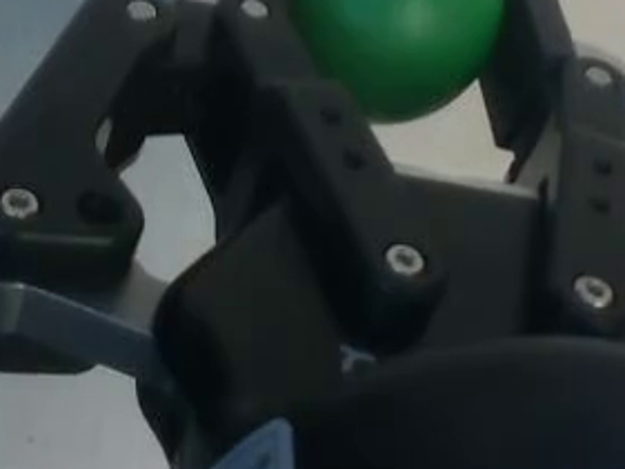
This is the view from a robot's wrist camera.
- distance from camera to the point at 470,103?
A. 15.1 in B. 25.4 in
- A. 15.1 in
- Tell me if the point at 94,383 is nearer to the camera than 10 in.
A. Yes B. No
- B. No
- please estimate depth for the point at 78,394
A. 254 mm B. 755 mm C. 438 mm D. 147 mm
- C. 438 mm
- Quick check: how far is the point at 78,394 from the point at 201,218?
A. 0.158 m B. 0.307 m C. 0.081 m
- C. 0.081 m
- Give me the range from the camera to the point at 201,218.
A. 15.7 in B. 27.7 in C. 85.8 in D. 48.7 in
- A. 15.7 in
